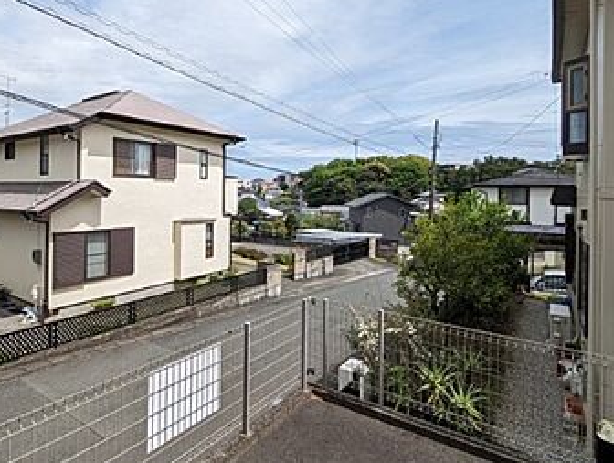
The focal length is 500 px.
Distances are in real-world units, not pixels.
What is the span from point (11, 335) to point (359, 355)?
5.55m

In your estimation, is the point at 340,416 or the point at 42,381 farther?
the point at 42,381

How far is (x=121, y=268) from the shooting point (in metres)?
11.9

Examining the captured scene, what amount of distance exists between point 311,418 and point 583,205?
6542 millimetres

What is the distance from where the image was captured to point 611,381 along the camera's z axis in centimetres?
584

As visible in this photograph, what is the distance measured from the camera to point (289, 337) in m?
9.47

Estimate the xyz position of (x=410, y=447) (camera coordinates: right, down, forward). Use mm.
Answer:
(747, 1622, 4041)

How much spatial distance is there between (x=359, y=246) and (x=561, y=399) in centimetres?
1511

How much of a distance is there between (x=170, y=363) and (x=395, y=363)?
3349 mm

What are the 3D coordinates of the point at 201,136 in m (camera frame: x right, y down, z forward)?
(-3.18, -2.85, 14.29)

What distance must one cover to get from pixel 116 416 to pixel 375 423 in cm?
382

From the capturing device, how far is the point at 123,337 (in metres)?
9.65

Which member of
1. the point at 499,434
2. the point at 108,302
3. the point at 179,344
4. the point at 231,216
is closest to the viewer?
the point at 499,434

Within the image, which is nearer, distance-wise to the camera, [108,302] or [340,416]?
[340,416]

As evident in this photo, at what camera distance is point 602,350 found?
6.03m

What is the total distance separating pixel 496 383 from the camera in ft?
22.0

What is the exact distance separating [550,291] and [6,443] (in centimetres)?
1589

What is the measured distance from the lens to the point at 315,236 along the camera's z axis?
2536 centimetres

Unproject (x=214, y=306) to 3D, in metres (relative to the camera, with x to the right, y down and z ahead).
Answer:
(-2.36, 1.84, 12.30)

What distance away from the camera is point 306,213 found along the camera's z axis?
1493 inches

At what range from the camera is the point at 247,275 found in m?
13.7

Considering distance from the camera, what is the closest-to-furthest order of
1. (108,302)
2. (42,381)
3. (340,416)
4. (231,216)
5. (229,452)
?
(229,452)
(340,416)
(42,381)
(108,302)
(231,216)

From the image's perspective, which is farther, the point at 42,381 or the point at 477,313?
the point at 477,313
